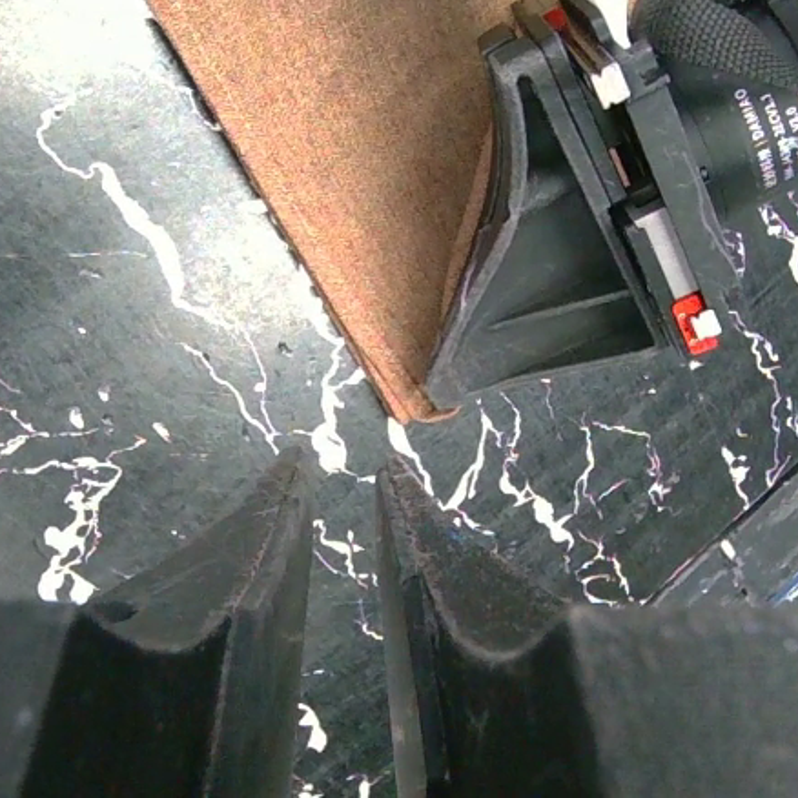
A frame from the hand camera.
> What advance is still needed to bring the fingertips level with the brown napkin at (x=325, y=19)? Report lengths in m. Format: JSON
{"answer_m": 0.163}
